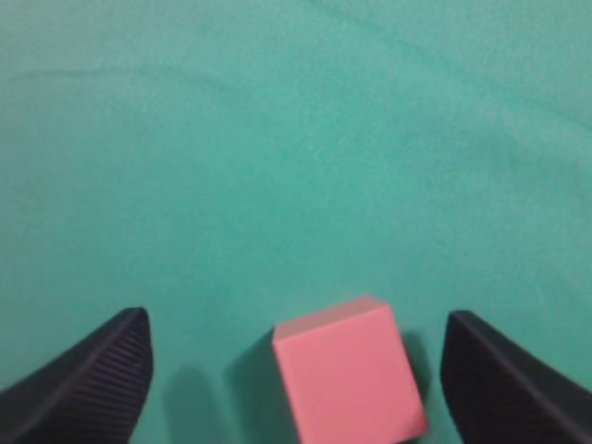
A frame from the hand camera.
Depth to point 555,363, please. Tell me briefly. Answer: About 15.3 cm from the camera.
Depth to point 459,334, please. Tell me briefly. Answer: About 10.6 cm from the camera.
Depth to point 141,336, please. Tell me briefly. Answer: About 10.9 cm from the camera.
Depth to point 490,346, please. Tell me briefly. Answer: About 9.4 cm from the camera.
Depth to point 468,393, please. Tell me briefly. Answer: About 10.2 cm from the camera.
